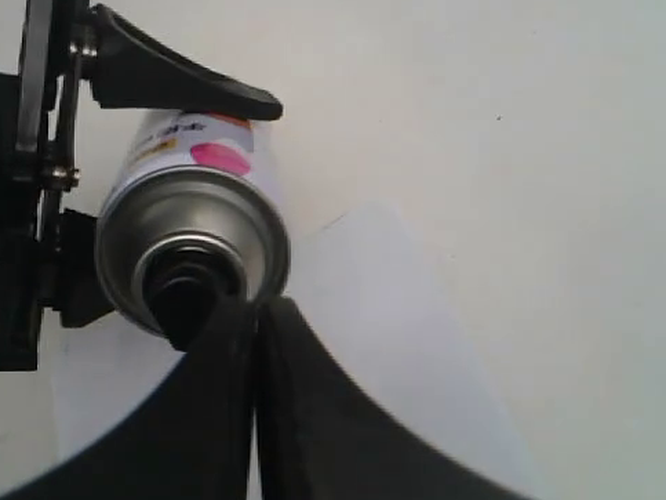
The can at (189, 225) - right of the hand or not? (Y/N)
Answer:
N
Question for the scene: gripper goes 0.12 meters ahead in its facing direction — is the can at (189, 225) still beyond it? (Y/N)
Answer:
N
